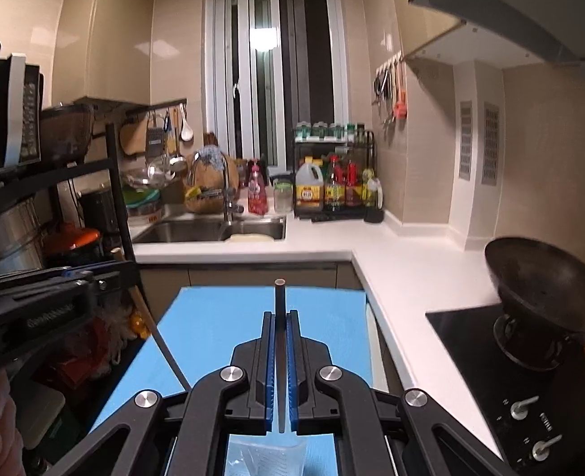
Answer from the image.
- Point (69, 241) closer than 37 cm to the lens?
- No.
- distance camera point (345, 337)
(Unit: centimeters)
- 57.3 cm.
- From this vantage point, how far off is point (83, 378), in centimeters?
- 59.1 cm.
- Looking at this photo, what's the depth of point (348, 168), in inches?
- 50.1 in.
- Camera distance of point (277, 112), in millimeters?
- 1403 mm.
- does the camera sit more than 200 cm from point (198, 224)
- No.
